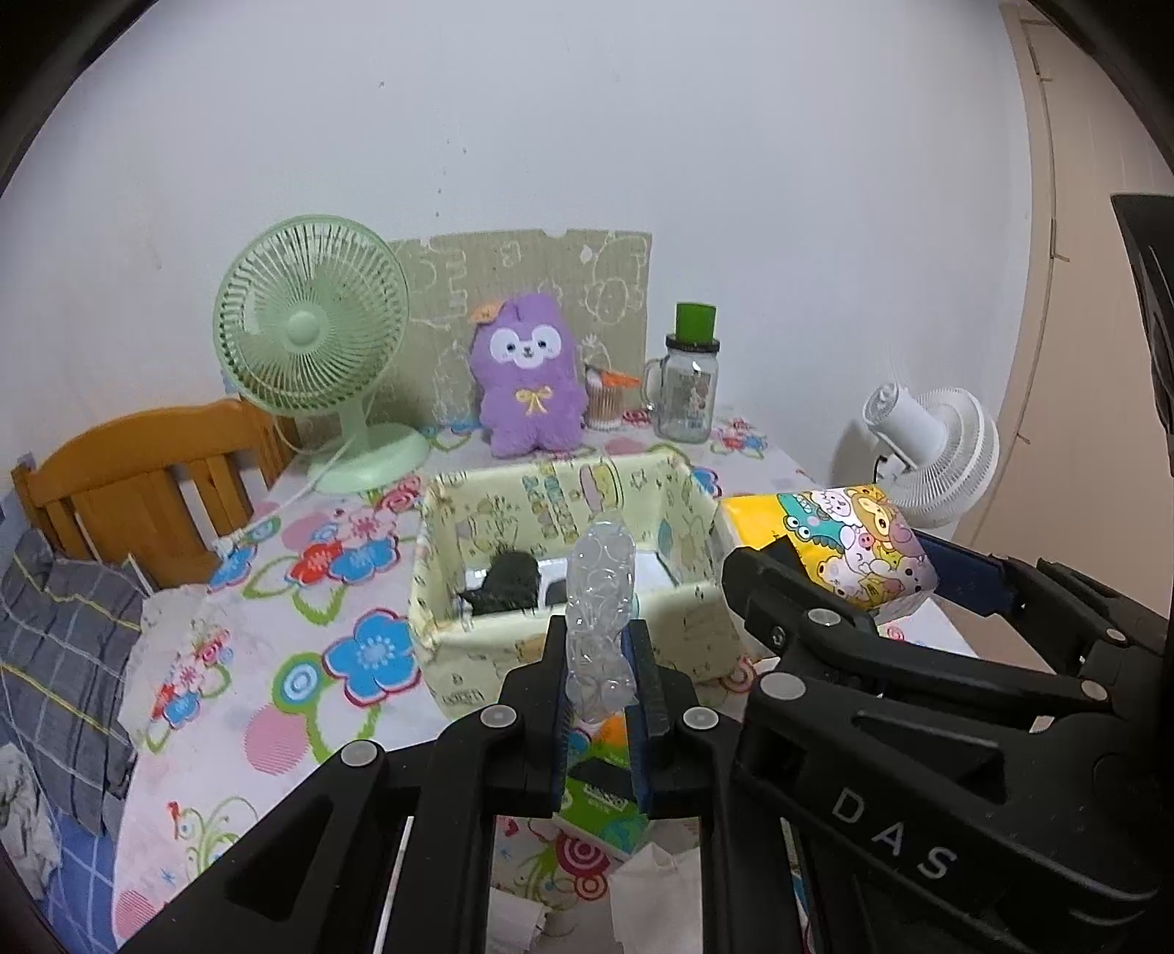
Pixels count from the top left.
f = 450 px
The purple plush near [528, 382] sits 53 centimeters from the camera.
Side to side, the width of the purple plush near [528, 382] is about 13 centimeters.
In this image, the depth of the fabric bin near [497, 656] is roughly 21 centimeters.
